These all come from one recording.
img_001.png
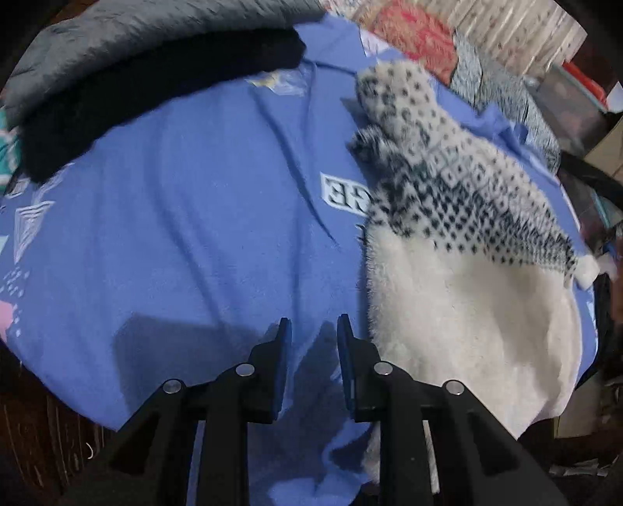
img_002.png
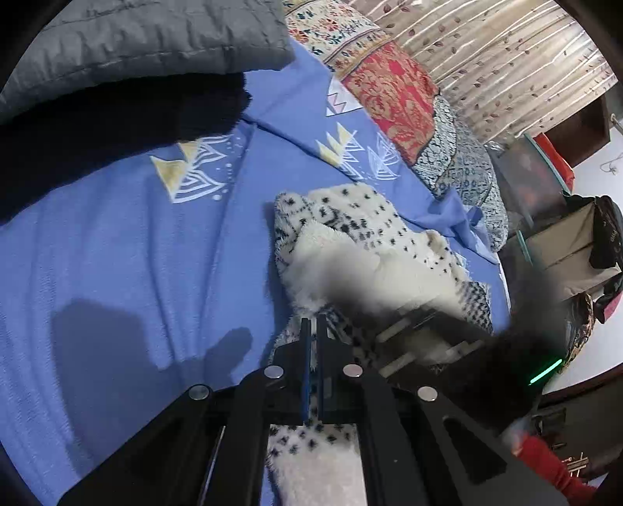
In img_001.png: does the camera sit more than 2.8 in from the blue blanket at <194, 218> yes
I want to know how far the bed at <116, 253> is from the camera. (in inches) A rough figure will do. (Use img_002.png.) around 6 in
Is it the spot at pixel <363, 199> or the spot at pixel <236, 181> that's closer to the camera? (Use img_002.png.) the spot at pixel <236, 181>
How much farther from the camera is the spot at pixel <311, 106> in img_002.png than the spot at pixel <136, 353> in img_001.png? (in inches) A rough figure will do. 9 in
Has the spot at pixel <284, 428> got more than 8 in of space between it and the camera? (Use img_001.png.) no
